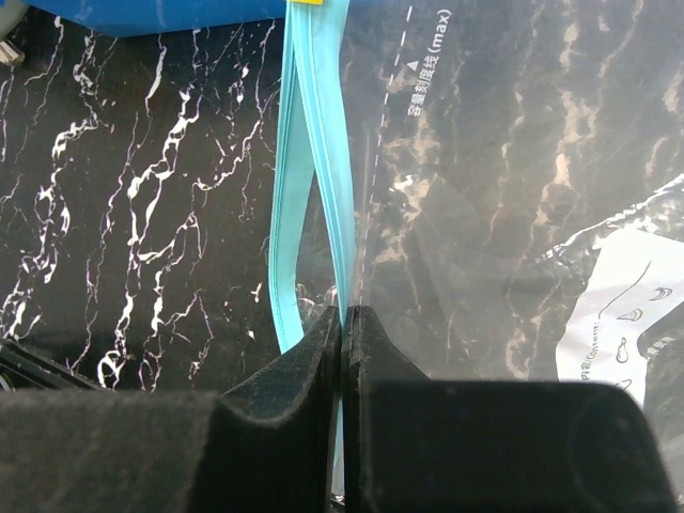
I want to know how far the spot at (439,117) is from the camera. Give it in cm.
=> Its depth is about 33.1 cm.
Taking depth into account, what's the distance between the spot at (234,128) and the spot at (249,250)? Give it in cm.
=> Around 10.4 cm, point to point.
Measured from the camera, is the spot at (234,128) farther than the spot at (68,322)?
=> No
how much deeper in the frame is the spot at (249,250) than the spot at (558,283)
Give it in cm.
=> Roughly 8.8 cm.
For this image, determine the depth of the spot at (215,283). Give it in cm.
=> I'd estimate 39.5 cm.
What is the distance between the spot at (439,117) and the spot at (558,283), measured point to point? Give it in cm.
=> 14.3 cm or so.
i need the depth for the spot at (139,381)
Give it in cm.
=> 42.2 cm or so.
